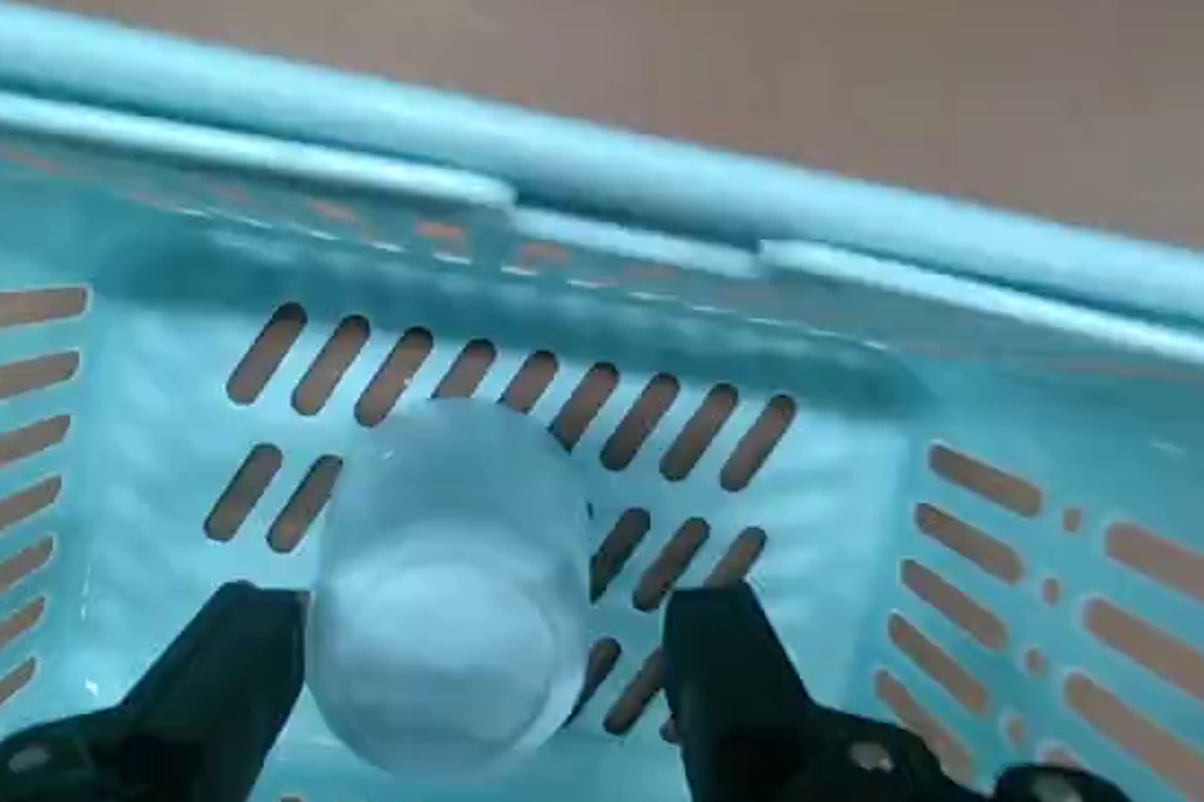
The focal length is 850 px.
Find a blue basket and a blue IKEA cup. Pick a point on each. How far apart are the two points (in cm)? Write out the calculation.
Blue basket: pixel (495, 163), depth ≈ 9.5 cm
Blue IKEA cup: pixel (444, 598), depth ≈ 15.7 cm
Offset across the image ≈ 6.9 cm
Depth offset = 15.7 - 9.5 = 6.2 cm
Distance = sqrt(offset across the image^2 + depth offset^2) = sqrt(6.9^2 + 6.2^2) = 9.3 cm
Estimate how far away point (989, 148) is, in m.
0.253
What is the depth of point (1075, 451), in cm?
19.0
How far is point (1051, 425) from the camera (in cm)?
19.8
